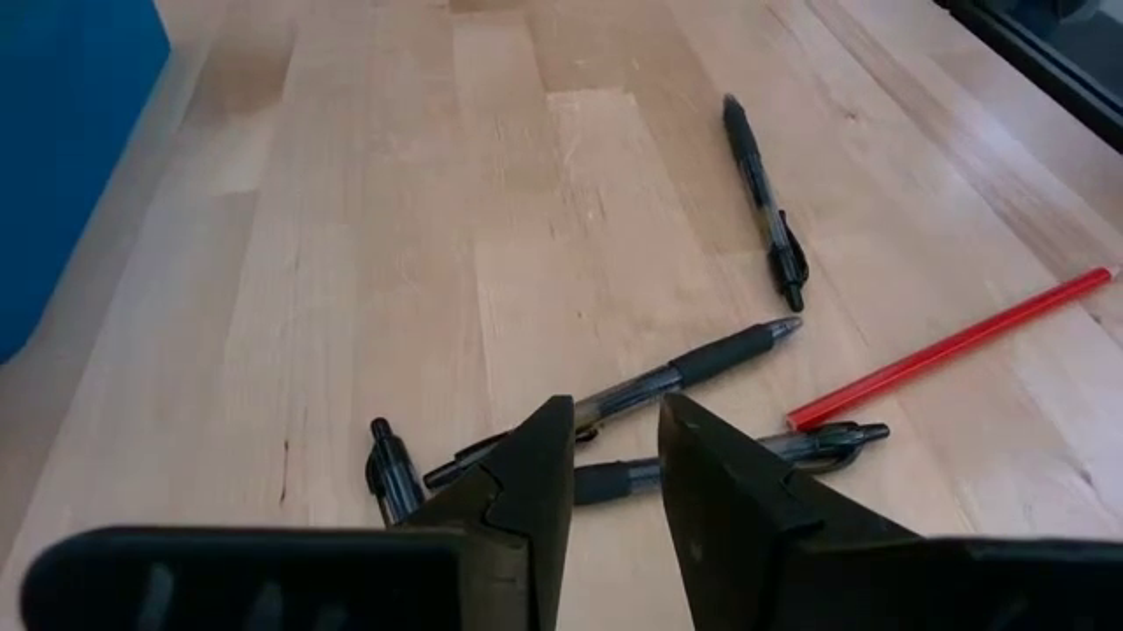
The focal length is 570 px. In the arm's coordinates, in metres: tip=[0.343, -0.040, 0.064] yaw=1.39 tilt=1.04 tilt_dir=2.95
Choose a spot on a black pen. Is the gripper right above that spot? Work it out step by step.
Black pen: pixel (820, 449)
Spot straight below the gripper: (600, 543)
Offset right in the picture ≈ 0.069 m
Offset up in the picture ≈ 0.027 m
Picture right, in the arm's axes = (cos(yaw), sin(yaw)) = (cos(1.39), sin(1.39)) = (0.180, 0.984)
Picture up, in the arm's axes = (-sin(yaw), cos(yaw)) = (-0.984, 0.180)
Move = offset right × picture right + offset up × picture up = 0.069 × (0.180, 0.984) + 0.027 × (-0.984, 0.180) = (-0.014, 0.073) m
Goal = tip + move = (0.343, -0.040) + (-0.014, 0.073) = (0.329, 0.033) m
Length of the move = √((-0.014)² + 0.073²) = 0.074 m
Lined up (within 0.02 m)? 0.074 ≥ 0.02, so no
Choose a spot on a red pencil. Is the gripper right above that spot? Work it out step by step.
Red pencil: pixel (851, 395)
Spot straight below the gripper: (600, 543)
Offset right in the picture ≈ 0.088 m
Offset up in the picture ≈ 0.049 m
Picture right, in the arm's axes = (cos(yaw), sin(yaw)) = (cos(1.39), sin(1.39)) = (0.180, 0.984)
Picture up, in the arm's axes = (-sin(yaw), cos(yaw)) = (-0.984, 0.180)
Move = offset right × picture right + offset up × picture up = 0.088 × (0.180, 0.984) + 0.049 × (-0.984, 0.180) = (-0.032, 0.095) m
Goal = tip + move = (0.343, -0.040) + (-0.032, 0.095) = (0.311, 0.055) m
Length of the move = √((-0.032)² + 0.095²) = 0.100 m
Lined up (within 0.02 m)? 0.100 ≥ 0.02, so no
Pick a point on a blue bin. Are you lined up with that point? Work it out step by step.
Blue bin: pixel (83, 46)
Spot straight below the gripper: (600, 543)
Offset right in the picture ≈ -0.215 m
Offset up in the picture ≈ 0.188 m
Picture right, in the arm's axes = (cos(yaw), sin(yaw)) = (cos(1.39), sin(1.39)) = (0.180, 0.984)
Picture up, in the arm's axes = (-sin(yaw), cos(yaw)) = (-0.984, 0.180)
Move = offset right × picture right + offset up × picture up = -0.215 × (0.180, 0.984) + 0.188 × (-0.984, 0.180) = (-0.224, -0.178) m
Goal = tip + move = (0.343, -0.040) + (-0.224, -0.178) = (0.119, -0.218) m
Length of the move = √((-0.224)² + (-0.178)²) = 0.286 m
Lined up (within 0.02 m)? 0.286 ≥ 0.02, so no
